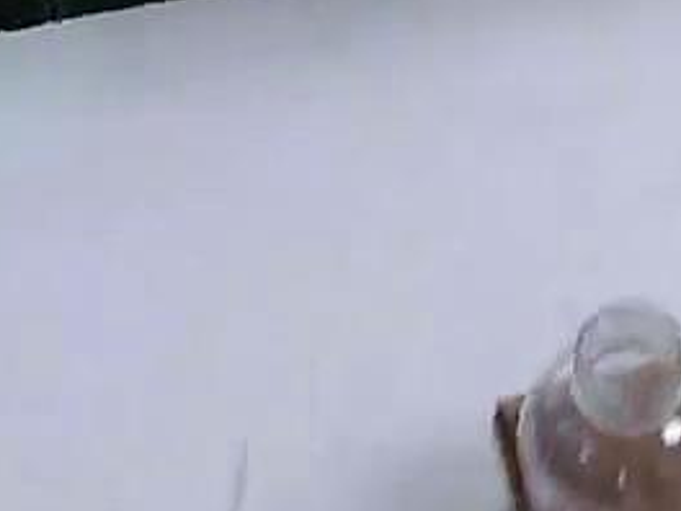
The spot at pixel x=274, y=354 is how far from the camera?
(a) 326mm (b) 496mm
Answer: a
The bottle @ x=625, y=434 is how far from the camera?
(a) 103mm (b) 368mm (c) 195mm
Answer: c
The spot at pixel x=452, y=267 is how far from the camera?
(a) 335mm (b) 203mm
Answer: a
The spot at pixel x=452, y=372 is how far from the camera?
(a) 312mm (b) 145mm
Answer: a
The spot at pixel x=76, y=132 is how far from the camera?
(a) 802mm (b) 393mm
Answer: b
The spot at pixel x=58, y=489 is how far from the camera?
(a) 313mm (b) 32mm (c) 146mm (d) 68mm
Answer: a
